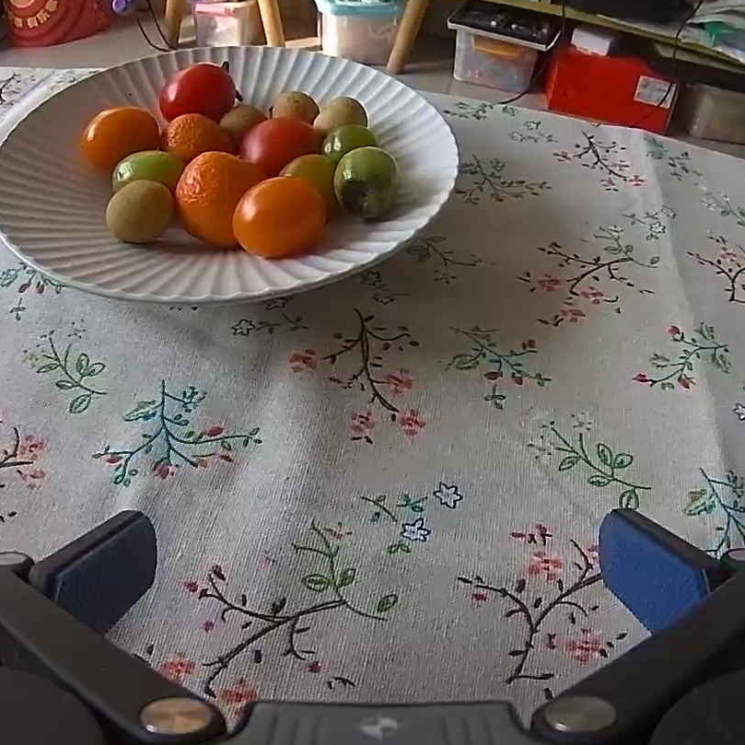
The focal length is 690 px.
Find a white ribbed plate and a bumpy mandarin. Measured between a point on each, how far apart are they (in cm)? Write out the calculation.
White ribbed plate: at (50, 210), depth: about 25.9 cm
Bumpy mandarin: at (211, 194), depth: about 25.7 cm
Difference across the image: about 7.2 cm
Depth difference = 25.9 - 25.7 = 0.2 cm
Total distance = sqrt(difference across the image^2 + depth difference^2) = sqrt(7.2^2 + 0.2^2) = 7.2 cm
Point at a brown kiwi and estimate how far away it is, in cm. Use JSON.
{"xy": [138, 210], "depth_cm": 25.5}
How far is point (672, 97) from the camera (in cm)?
105.1
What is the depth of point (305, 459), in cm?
22.0
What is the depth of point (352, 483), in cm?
21.6
